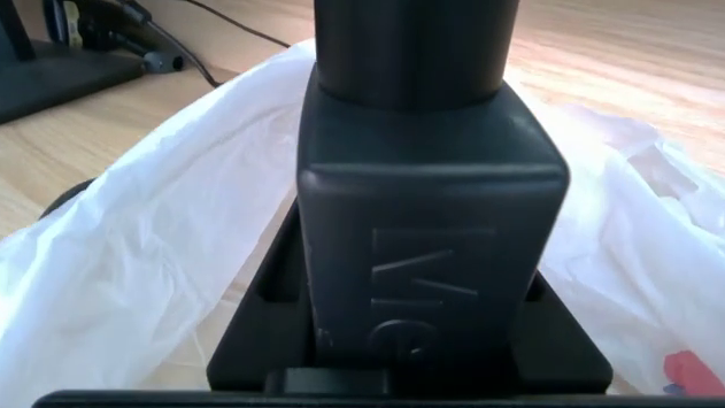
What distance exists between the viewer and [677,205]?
17.3 centimetres

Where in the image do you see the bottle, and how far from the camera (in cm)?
(425, 216), 5.1 cm

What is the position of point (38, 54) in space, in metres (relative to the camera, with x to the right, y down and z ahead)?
(-0.362, -0.167, 0.411)

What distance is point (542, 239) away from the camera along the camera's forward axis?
5.5cm

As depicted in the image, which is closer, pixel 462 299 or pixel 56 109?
pixel 462 299

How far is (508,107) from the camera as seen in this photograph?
61 millimetres

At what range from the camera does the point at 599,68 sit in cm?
30.9

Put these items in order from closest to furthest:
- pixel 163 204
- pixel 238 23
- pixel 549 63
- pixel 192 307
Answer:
pixel 163 204 < pixel 192 307 < pixel 549 63 < pixel 238 23

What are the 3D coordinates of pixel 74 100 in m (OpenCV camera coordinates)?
(-0.277, -0.099, 0.353)

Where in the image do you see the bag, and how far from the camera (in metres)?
(145, 284), 0.112 metres

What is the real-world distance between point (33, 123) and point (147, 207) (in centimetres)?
30.4

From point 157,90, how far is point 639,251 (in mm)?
430

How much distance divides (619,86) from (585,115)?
153 mm

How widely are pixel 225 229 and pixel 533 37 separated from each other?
0.995 feet

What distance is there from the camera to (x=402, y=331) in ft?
0.22

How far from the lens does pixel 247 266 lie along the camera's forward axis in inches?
6.79

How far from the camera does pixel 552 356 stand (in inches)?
2.73

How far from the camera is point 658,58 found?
0.29 meters

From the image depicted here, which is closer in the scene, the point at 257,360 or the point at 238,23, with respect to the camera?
the point at 257,360
